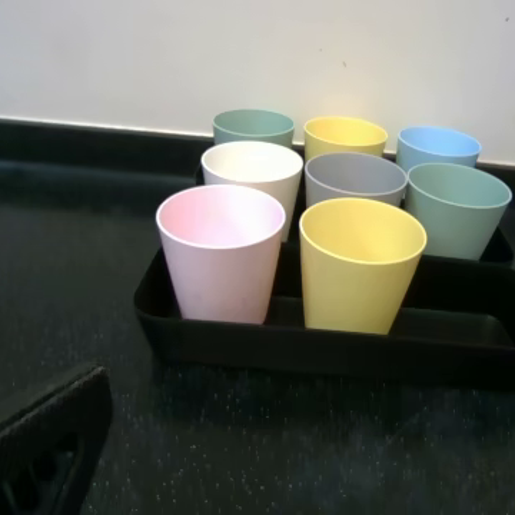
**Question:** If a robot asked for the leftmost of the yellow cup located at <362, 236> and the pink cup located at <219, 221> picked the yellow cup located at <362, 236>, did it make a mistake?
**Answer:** yes

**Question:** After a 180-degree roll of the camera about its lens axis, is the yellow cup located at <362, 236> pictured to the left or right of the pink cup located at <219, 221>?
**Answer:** left

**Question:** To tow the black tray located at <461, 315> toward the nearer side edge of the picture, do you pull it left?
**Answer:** no

